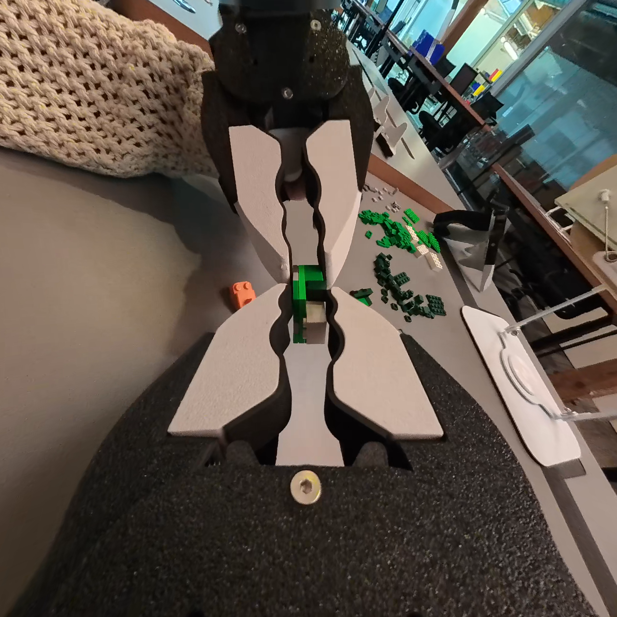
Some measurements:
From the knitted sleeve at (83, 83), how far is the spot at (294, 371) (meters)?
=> Roughly 0.234 meters in a straight line.
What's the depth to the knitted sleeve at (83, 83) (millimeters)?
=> It's roughly 164 millimeters from the lens.
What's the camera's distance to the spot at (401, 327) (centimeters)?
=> 30.4 centimeters or so.
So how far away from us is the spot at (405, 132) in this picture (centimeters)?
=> Roughly 78.5 centimeters.
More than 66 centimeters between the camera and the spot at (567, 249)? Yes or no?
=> Yes
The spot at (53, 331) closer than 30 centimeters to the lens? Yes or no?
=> Yes
